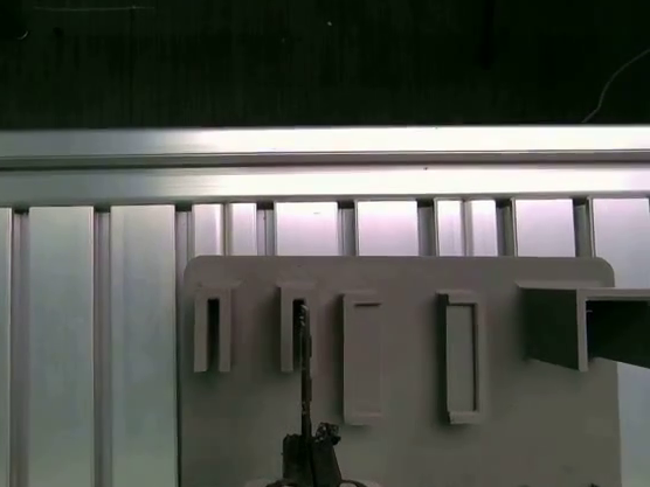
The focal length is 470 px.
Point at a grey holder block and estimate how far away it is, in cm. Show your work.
Location: (575, 325)
Endpoints: (585, 289), (585, 370)
Apparent size = 370 - 289 = 81 px
Real size: about 3.2 cm
Distance = focal length * real size / apparent size = 470 * 3.2 / 81 = 18.6 cm
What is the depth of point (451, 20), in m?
1.059
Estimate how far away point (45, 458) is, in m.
0.217
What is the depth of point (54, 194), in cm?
22.3
